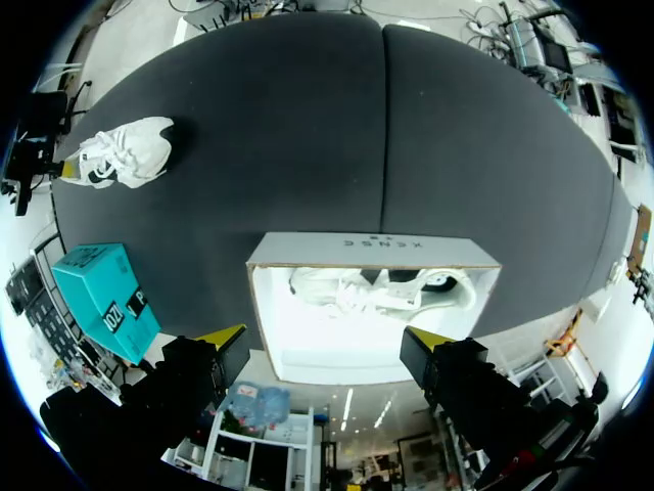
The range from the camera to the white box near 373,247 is 302 mm.
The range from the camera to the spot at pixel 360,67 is 229 mm.
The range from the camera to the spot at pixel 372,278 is 269 mm.
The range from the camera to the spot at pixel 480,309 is 297 mm.
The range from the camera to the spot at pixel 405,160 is 292 mm.
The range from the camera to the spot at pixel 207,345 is 83 mm.
